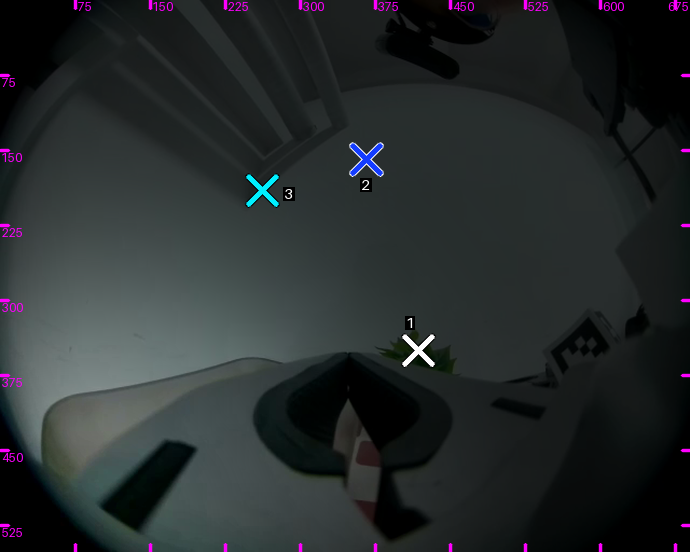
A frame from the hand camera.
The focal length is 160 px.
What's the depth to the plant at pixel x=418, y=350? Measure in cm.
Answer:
35.8 centimeters
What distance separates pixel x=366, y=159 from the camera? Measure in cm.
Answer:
56.0 centimeters
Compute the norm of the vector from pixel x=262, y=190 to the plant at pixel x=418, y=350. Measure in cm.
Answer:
88.1 centimeters
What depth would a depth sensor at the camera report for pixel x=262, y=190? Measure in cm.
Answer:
67.4 centimeters
